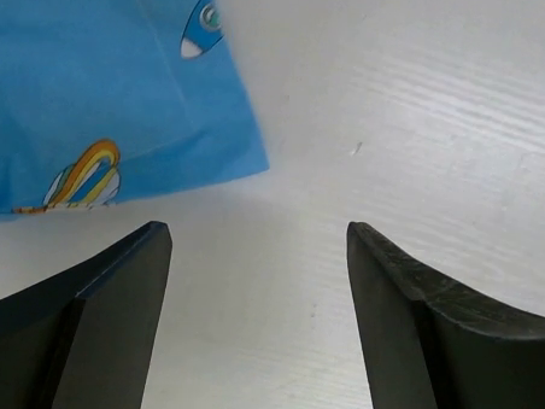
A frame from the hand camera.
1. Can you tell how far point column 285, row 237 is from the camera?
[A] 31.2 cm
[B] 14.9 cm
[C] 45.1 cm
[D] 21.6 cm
D
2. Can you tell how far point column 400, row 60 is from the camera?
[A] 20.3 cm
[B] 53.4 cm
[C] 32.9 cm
A
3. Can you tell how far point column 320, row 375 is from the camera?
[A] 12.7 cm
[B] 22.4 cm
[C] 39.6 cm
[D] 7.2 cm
B
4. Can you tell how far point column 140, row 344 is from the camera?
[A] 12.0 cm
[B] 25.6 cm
A
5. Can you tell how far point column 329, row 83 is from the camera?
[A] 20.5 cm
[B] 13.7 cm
A
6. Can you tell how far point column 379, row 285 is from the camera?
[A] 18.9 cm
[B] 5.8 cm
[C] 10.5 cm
C
